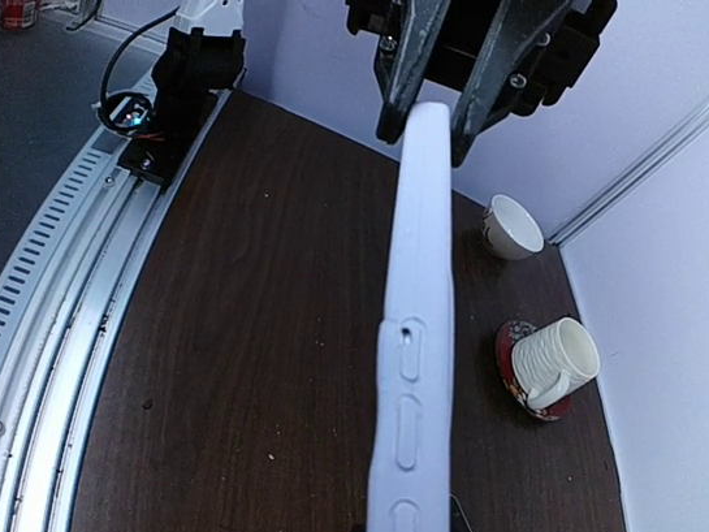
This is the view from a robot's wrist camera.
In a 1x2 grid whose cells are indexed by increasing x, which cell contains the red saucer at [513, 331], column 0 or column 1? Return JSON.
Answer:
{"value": "column 1"}
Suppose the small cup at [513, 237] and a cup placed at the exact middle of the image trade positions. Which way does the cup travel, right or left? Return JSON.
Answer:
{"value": "right"}
